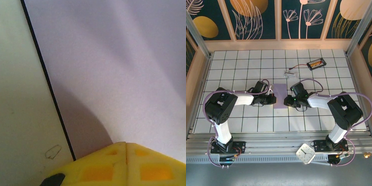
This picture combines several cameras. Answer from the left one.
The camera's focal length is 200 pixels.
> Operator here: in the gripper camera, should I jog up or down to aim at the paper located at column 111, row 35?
up
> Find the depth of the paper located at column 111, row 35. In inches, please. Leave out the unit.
3.5
